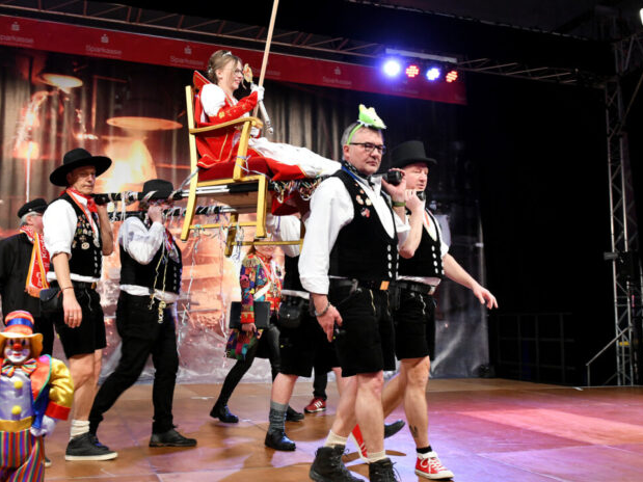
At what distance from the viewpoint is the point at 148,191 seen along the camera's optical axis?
376cm

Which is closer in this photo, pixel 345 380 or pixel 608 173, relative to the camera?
pixel 345 380

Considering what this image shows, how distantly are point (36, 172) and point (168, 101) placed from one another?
188 cm

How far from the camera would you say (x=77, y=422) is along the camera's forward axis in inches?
133

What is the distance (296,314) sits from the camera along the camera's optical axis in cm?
330

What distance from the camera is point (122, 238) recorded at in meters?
3.79

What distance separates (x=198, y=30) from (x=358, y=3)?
2.50 metres

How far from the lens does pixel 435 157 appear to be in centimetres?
966

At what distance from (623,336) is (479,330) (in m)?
1.98

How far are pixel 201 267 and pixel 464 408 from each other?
390cm

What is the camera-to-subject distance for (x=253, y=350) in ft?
16.1

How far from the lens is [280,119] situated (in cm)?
899

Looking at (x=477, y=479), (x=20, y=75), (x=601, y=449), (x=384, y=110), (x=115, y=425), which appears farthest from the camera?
(x=384, y=110)

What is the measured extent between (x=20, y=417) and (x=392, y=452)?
215 centimetres

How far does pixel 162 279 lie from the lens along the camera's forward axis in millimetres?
3821

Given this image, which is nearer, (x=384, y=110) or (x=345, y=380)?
(x=345, y=380)

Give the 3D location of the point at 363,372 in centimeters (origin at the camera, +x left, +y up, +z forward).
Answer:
(-17, -54, 269)

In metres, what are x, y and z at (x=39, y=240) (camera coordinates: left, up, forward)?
(1.66, 0.00, 3.79)

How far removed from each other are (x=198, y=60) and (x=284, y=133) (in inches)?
58.6

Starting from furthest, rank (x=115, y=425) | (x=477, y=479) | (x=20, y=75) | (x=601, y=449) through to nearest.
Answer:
(x=20, y=75) → (x=115, y=425) → (x=601, y=449) → (x=477, y=479)

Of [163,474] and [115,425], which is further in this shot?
[115,425]

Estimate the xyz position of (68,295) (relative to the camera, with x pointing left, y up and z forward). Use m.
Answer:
(1.22, -0.26, 3.10)

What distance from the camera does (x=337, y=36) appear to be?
7.46 metres
